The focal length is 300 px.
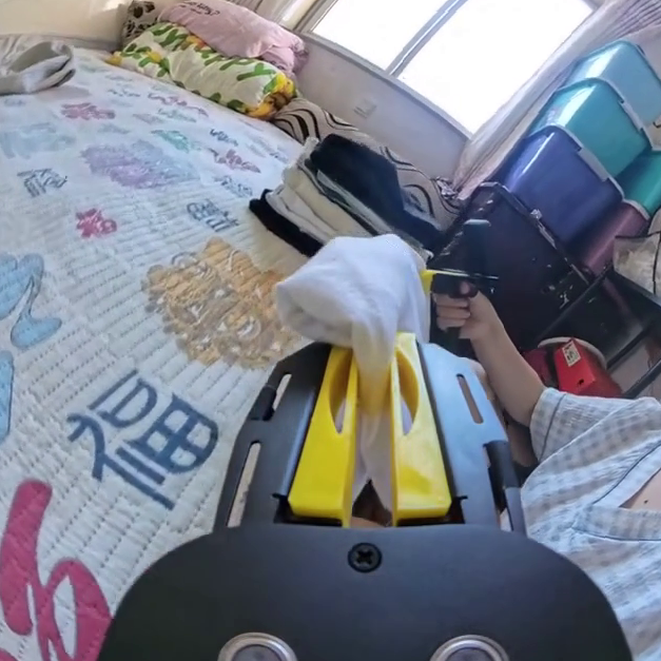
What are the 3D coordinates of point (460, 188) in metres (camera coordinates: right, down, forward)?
(0.732, -0.832, 1.479)

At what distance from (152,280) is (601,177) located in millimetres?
1554

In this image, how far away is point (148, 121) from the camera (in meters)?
0.564

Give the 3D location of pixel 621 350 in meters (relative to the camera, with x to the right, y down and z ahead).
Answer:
(1.402, 0.110, 0.978)

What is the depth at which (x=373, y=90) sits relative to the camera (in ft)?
5.023

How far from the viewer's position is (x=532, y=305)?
1.123 metres

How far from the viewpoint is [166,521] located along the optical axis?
0.511ft

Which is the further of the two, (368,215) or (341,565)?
(368,215)

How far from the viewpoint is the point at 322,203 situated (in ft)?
1.710

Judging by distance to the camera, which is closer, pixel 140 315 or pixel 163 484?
pixel 163 484

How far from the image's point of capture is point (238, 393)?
0.264 meters

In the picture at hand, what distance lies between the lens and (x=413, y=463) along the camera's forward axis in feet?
0.226

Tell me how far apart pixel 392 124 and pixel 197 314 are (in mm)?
1897

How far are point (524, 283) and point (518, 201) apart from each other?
1.184 feet

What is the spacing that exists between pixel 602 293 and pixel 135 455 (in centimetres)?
158.4

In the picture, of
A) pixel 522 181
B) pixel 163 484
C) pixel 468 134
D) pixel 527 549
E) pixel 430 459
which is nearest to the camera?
pixel 527 549

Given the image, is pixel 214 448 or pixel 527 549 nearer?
pixel 527 549

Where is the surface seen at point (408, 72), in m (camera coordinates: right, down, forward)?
(0.476, -1.813, 1.536)

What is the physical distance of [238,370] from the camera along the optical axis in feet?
0.926

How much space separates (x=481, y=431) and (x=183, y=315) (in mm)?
299

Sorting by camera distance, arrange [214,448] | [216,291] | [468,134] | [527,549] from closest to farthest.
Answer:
[527,549] < [214,448] < [216,291] < [468,134]

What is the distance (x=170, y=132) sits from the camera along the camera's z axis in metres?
0.581

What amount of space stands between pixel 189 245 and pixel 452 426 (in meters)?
0.405
